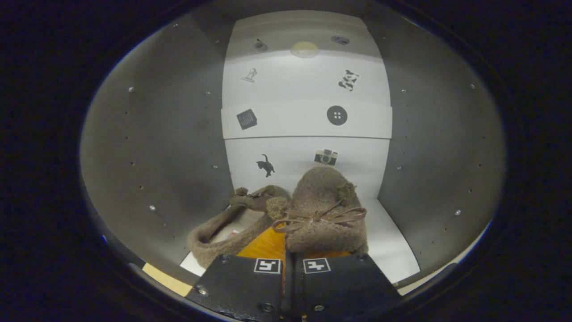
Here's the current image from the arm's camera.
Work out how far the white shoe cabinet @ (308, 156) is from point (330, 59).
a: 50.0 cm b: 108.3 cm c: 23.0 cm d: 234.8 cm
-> c: 23.0 cm
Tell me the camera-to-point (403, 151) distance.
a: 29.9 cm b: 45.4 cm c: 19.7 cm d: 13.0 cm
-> c: 19.7 cm
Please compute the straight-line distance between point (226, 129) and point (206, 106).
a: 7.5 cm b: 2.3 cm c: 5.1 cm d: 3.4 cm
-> a: 7.5 cm
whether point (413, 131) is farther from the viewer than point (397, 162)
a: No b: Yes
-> a: No
